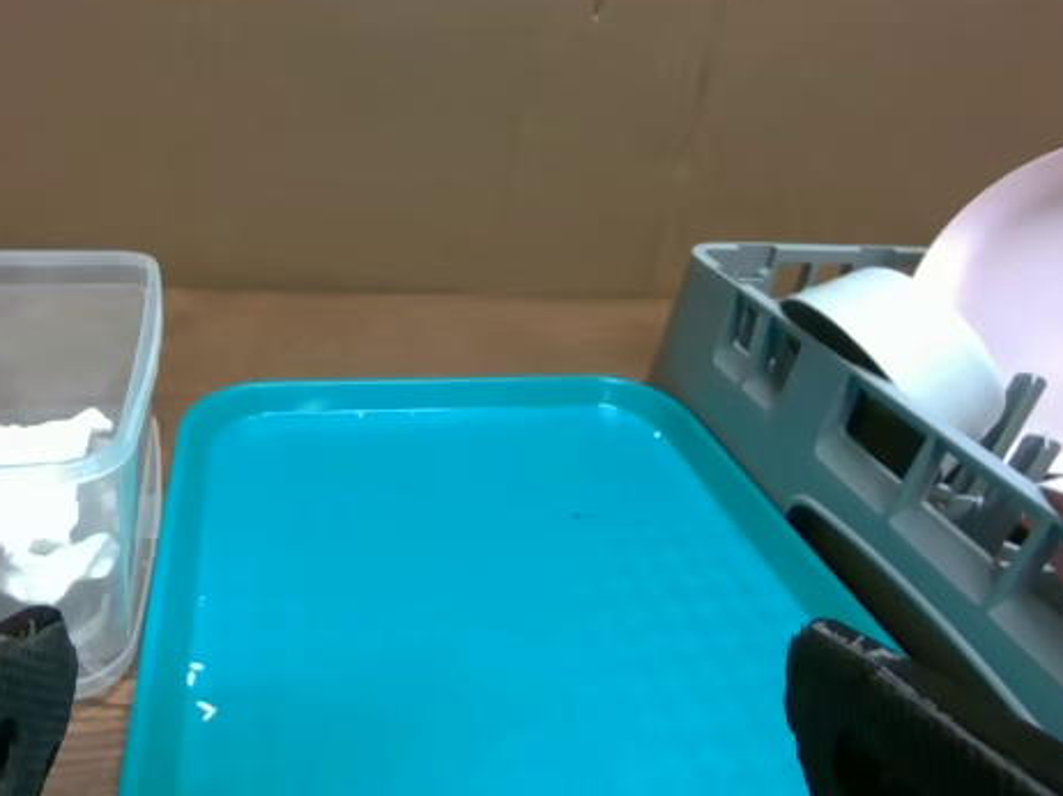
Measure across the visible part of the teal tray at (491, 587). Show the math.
Actual span ≈ 30.4 cm
Edges: (154, 588), (842, 584)
Apparent span = √((842 − 154)² + (588 − 584)²) = 688 px
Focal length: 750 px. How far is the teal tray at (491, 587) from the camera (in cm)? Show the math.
Depth = focal length × actual span ÷ apparent span = 750 × 30.4 ÷ 688 = 33.1 cm
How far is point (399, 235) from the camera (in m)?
0.604
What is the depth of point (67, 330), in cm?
36.9
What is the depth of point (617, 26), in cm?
54.2
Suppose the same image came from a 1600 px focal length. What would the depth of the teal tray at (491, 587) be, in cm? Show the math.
Depth = focal length × actual span ÷ apparent span = 1600 × 30.4 ÷ 688 = 70.7 cm
